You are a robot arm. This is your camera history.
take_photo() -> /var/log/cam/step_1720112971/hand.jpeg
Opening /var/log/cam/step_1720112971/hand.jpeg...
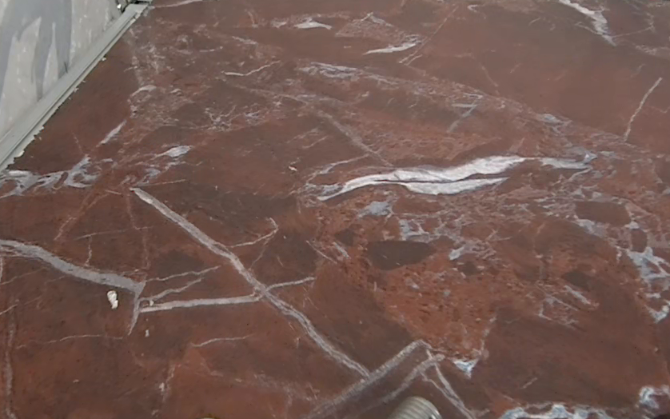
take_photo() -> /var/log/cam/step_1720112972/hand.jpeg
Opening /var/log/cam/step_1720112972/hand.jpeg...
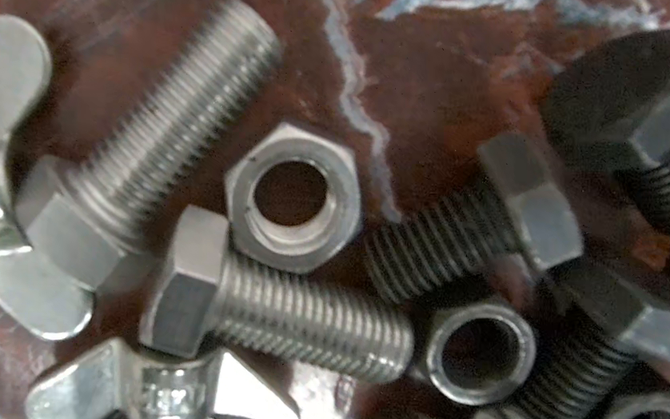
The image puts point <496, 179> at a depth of 0.095 m.
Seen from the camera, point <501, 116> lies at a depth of 0.110 m.
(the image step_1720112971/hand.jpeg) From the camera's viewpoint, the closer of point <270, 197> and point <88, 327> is point <88, 327>.
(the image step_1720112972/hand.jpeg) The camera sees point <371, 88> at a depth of 0.104 m.
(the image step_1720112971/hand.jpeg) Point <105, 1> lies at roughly 0.453 m from the camera.
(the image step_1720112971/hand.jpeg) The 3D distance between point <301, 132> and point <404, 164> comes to 0.056 m.
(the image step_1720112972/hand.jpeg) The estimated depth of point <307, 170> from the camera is 0.106 m.
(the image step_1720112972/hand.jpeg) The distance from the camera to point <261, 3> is 0.097 m.
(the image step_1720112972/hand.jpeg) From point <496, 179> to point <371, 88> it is 0.027 m.
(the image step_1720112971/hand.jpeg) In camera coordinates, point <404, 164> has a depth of 0.276 m.
